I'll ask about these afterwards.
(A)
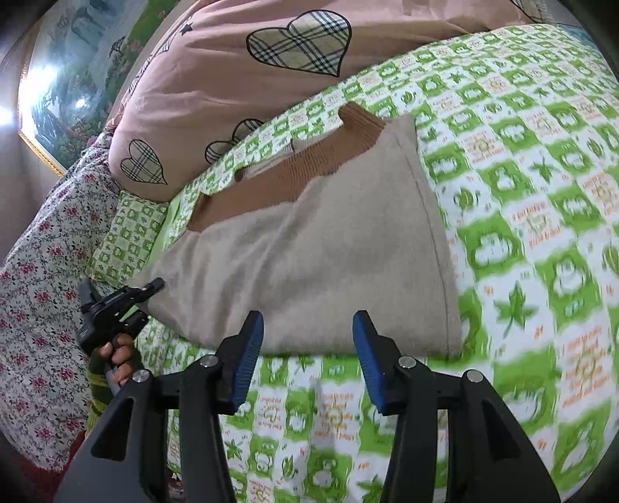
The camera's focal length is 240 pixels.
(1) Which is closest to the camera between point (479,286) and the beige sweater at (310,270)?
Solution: Point (479,286)
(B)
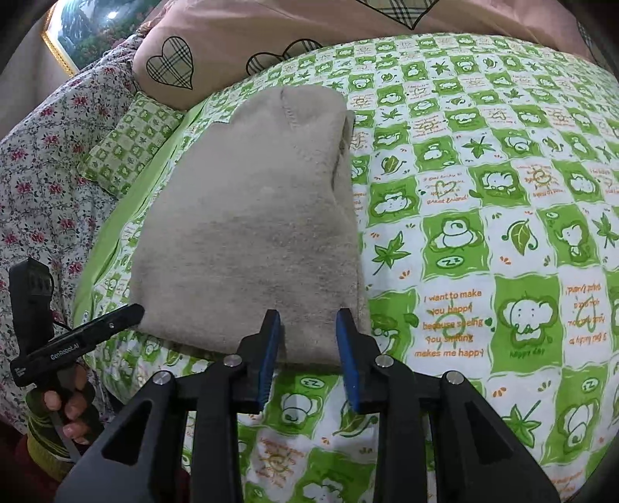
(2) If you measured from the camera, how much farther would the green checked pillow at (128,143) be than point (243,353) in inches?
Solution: 16.6 in
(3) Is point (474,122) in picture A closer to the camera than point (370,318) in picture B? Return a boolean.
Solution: False
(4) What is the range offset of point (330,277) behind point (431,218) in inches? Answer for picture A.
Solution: 1.5 in
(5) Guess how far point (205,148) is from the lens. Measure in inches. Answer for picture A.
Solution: 21.2 in
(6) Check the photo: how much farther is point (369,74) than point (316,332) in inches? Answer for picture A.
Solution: 6.6 in
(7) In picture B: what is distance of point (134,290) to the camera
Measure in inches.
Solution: 7.4 in
